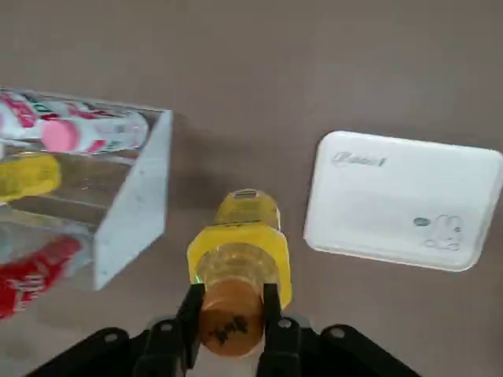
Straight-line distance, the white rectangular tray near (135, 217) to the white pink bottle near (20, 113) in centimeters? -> 21.2
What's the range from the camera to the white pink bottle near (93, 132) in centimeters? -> 40.6
